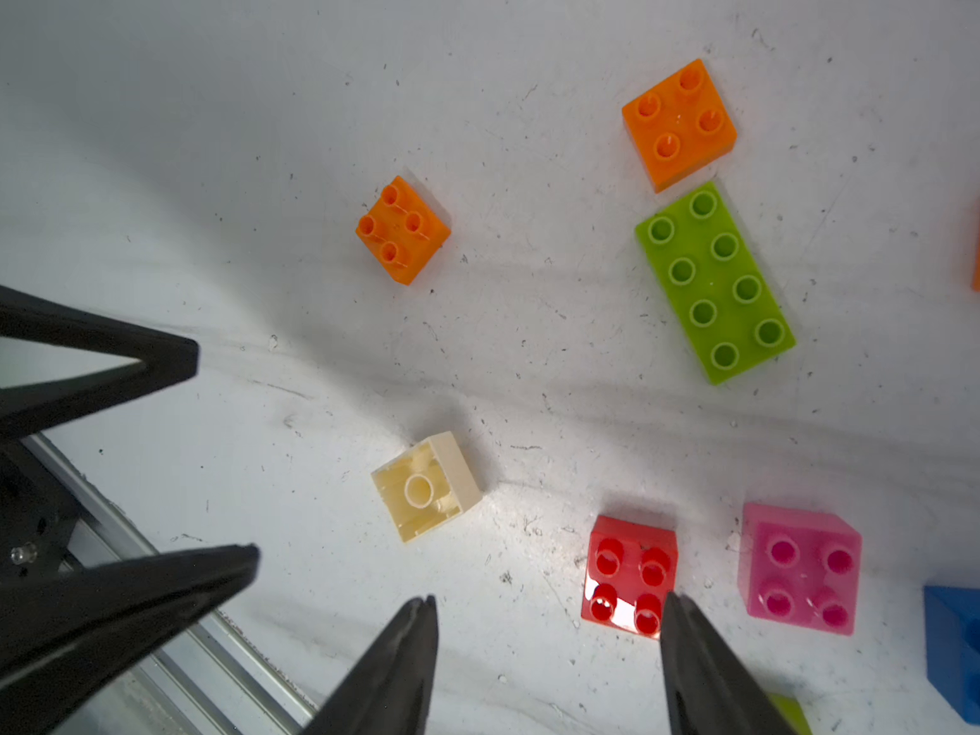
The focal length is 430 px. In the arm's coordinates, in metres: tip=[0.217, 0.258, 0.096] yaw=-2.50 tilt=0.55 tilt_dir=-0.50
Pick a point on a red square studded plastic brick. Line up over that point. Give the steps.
Red square studded plastic brick: pixel (627, 570)
Going straight down, the gripper lands at: (594, 531)
Gap right in the picture: about 0.012 m
Gap up in the picture: about -0.012 m
Picture right, in the arm's axes = (cos(yaw), sin(yaw)) = (cos(-2.50), sin(-2.50)) = (-0.801, -0.598)
Picture up, in the arm's axes = (-sin(yaw), cos(yaw)) = (0.598, -0.801)
Move = gap right * picture right + gap up * picture up = 0.012 * (-0.801, -0.598) + (-0.012) * (0.598, -0.801) = (-0.017, 0.002) m
Goal = tip + move = (0.217, 0.258) + (-0.017, 0.002) = (0.200, 0.260) m
Distance to move = sqrt((-0.017)^2 + 0.002^2) = 0.017 m
Lined up before moving (within 0.02 m)? 0.017 < 0.02, so yes
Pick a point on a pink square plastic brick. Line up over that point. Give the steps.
Pink square plastic brick: pixel (801, 568)
Going straight down, the gripper lands at: (594, 531)
Gap right in the picture: about 0.069 m
Gap up in the picture: about -0.005 m
Picture right, in the arm's axes = (cos(yaw), sin(yaw)) = (cos(-2.50), sin(-2.50)) = (-0.801, -0.598)
Picture up, in the arm's axes = (-sin(yaw), cos(yaw)) = (0.598, -0.801)
Move = gap right * picture right + gap up * picture up = 0.069 * (-0.801, -0.598) + (-0.005) * (0.598, -0.801) = (-0.058, -0.037) m
Goal = tip + move = (0.217, 0.258) + (-0.058, -0.037) = (0.159, 0.221) m
Distance to move = sqrt((-0.058)^2 + (-0.037)^2) = 0.069 m
Lined up before moving (within 0.02 m)? 0.069 >= 0.02, so no
